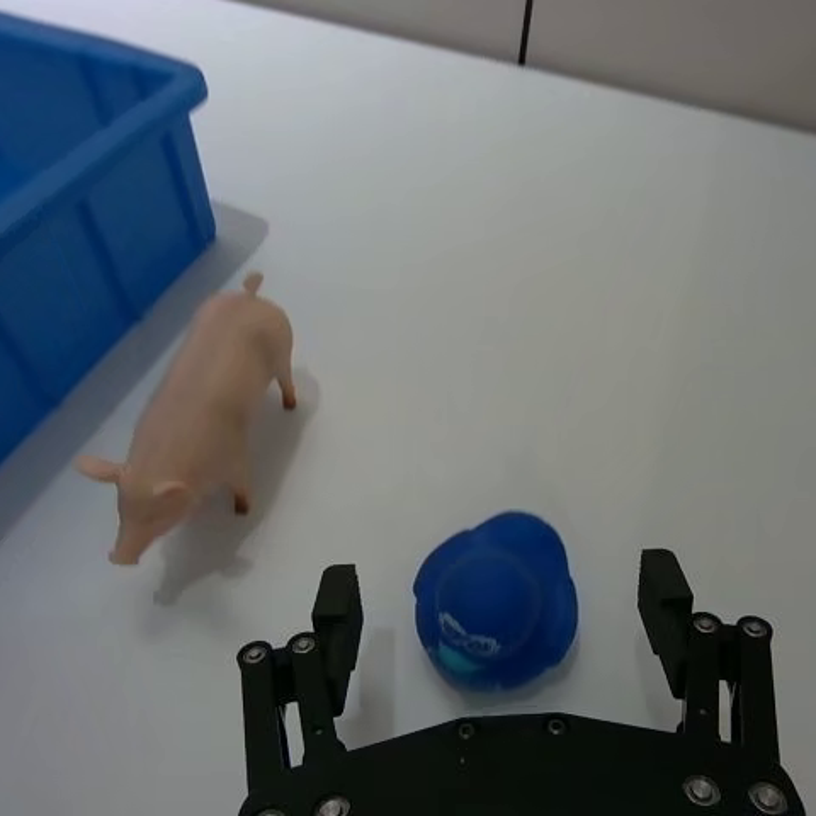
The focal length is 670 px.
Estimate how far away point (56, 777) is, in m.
0.166
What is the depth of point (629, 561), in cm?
21.7
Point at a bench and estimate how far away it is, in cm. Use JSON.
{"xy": [757, 305], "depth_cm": 30.2}
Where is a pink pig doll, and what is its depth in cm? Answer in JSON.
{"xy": [198, 424], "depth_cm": 18.4}
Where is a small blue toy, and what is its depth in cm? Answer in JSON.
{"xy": [495, 607], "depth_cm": 16.7}
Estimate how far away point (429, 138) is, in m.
0.364
